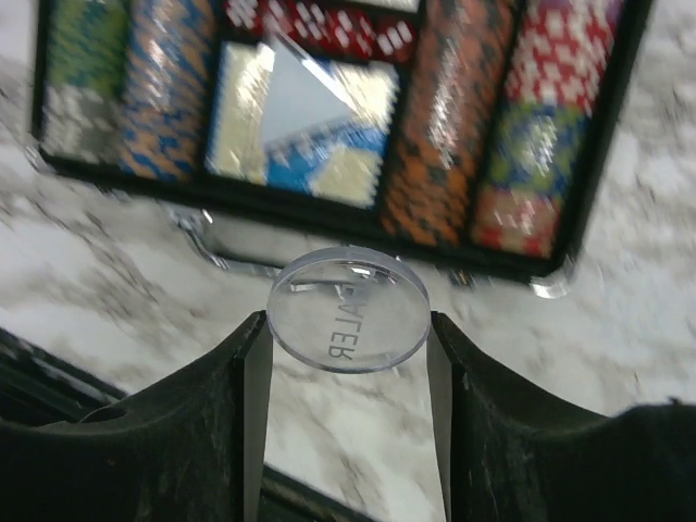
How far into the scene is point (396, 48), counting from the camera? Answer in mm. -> About 227 mm.
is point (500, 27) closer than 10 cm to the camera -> No.
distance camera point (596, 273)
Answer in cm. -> About 25.1 cm.
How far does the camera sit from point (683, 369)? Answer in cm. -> About 25.0 cm.
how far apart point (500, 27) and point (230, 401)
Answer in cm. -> About 19.3 cm.
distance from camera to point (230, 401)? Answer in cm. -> About 9.1 cm.
